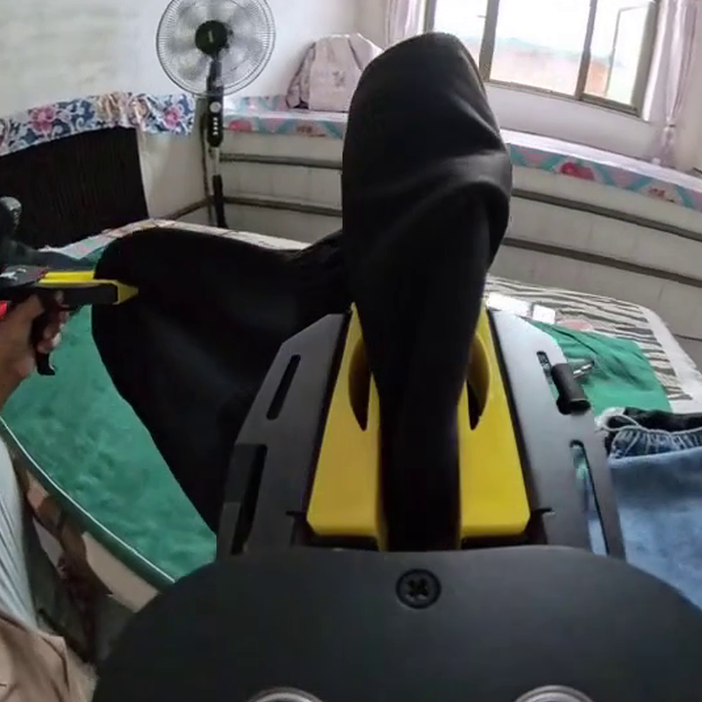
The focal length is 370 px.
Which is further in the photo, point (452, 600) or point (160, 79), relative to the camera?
point (160, 79)

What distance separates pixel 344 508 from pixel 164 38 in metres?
1.63

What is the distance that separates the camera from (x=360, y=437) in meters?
0.08

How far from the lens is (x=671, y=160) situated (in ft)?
7.19

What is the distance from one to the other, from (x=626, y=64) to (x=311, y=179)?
3315 mm

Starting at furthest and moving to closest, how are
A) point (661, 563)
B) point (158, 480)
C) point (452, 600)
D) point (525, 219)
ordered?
1. point (525, 219)
2. point (158, 480)
3. point (661, 563)
4. point (452, 600)

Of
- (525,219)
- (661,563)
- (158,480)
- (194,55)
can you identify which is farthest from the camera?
(525,219)

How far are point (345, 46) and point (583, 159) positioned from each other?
6.580 ft

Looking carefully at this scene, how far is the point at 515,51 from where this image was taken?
8.139 feet

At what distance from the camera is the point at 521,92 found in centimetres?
256.5

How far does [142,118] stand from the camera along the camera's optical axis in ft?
4.11

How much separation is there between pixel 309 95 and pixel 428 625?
2.82m

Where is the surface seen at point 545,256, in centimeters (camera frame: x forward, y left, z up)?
(142.9, -84.9, 41.1)

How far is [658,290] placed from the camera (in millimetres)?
1293

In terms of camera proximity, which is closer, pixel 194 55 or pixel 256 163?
pixel 194 55

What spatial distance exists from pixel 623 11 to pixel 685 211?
2801 millimetres

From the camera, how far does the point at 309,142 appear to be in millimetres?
1531

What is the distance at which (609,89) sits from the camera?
2320mm

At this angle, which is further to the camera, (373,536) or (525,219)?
(525,219)

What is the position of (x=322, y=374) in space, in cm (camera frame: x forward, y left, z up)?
(9.2, 0.7, -0.6)

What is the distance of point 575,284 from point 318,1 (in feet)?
9.26

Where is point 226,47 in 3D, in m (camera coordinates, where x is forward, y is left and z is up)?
(1.057, 0.526, 1.080)

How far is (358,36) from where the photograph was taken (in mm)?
2064
